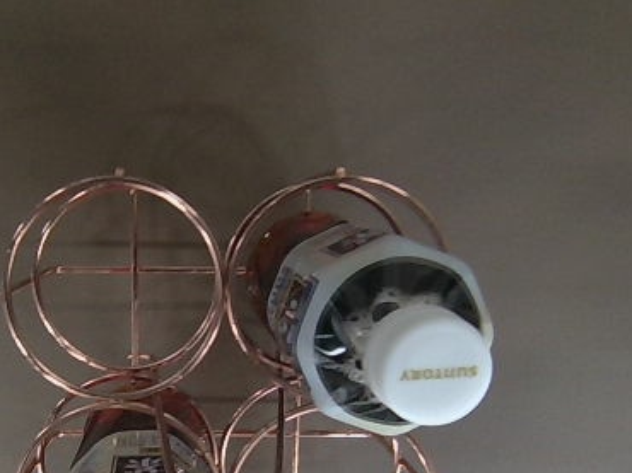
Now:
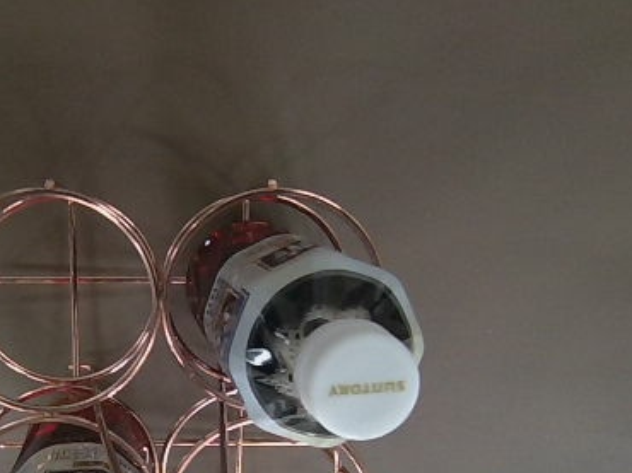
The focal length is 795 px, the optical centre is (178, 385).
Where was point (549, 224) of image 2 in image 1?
[541, 143]
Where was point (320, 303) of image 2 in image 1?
moved
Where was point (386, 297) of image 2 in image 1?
moved
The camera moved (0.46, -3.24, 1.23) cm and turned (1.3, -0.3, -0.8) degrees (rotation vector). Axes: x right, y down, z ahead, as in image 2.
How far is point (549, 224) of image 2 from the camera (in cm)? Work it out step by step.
Same point in image 1: (541, 143)
Lens distortion: small
Corrected for the turn = (541, 143) rotated by (-1.3, 0.3, 0.8) degrees = (547, 167)
Parallax in y = 167 − 224 = -57 px
Pixels from centre = 167 − 385 = -218 px
Depth = (focal length × move down − pixels from centre × move ahead) / parallax = (795 × (-3.24) − (-218) × 1.23) / (-57) = (-2575.8 − (-268.14)) / (-57) = -2307.66 / (-57) = 40.5 cm
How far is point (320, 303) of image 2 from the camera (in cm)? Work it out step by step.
Same point in image 1: it moved, so can't triangulate
Estimated depth ≈ 25.4 cm
